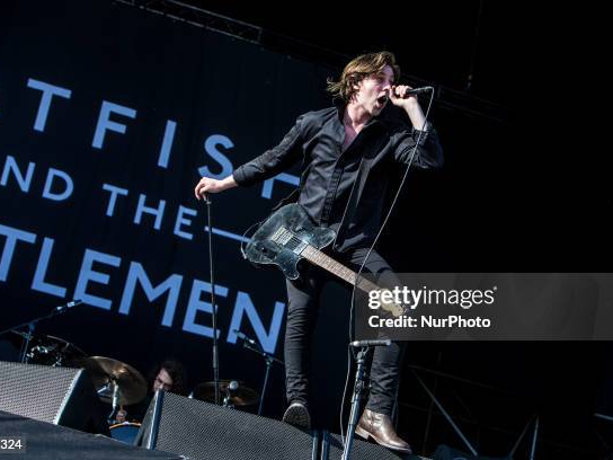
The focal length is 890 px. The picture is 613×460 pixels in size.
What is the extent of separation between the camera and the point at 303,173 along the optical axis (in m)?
4.18

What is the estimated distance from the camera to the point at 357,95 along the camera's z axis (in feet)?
13.5

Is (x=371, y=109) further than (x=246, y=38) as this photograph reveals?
No

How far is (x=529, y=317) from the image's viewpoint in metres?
7.67

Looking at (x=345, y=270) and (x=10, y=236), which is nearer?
(x=345, y=270)

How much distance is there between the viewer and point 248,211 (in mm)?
7306

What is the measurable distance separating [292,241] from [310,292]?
239 mm

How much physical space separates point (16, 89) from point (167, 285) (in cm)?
200

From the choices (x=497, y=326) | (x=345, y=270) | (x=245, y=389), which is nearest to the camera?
(x=345, y=270)

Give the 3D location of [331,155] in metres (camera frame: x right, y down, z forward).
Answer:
(0.12, -0.34, 4.06)

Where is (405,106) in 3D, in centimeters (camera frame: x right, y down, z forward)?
(43, -54, 389)

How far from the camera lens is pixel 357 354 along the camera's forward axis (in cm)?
333

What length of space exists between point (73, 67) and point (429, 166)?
4344 mm

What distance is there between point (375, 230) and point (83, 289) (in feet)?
11.6

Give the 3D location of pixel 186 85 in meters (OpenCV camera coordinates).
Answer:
(-1.01, -1.22, 7.47)

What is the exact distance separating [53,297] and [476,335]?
11.8 ft

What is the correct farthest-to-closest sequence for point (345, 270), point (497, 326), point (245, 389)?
point (497, 326) → point (245, 389) → point (345, 270)

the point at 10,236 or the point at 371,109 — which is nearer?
the point at 371,109

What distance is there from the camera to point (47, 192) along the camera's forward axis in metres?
6.95

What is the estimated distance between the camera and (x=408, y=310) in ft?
12.3

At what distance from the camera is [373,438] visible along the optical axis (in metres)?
3.68

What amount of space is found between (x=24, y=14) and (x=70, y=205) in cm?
167

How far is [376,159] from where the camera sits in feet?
13.1
